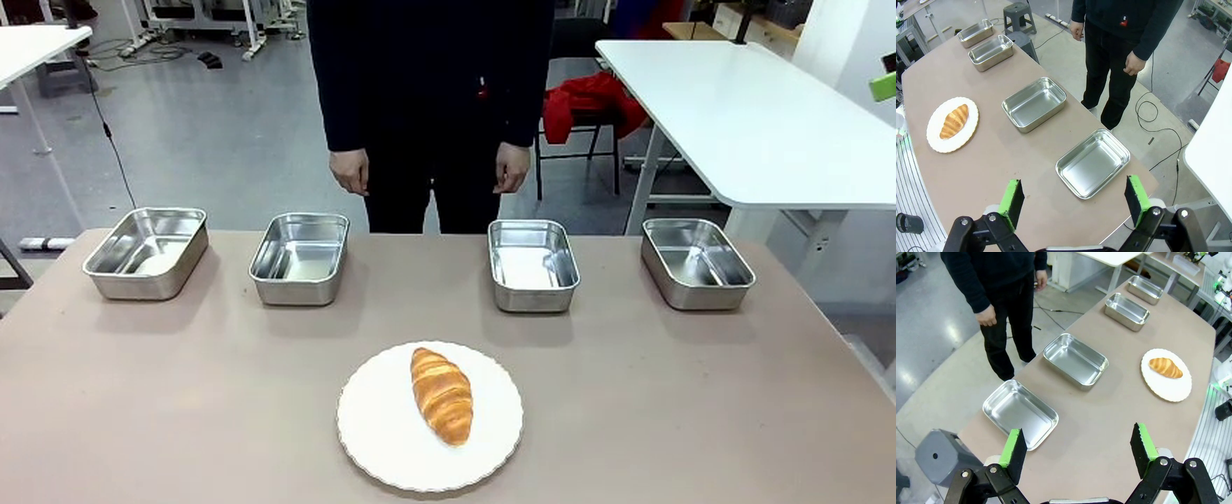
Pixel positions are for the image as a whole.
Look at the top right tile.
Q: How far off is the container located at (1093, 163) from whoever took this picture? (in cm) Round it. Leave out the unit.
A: 54
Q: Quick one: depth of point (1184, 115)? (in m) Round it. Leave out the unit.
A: 1.65
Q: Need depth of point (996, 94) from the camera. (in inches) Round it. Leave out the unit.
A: 26
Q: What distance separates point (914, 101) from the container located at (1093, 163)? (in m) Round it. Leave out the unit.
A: 0.81
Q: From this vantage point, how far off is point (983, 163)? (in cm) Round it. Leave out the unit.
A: 54
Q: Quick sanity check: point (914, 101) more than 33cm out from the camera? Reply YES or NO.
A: YES
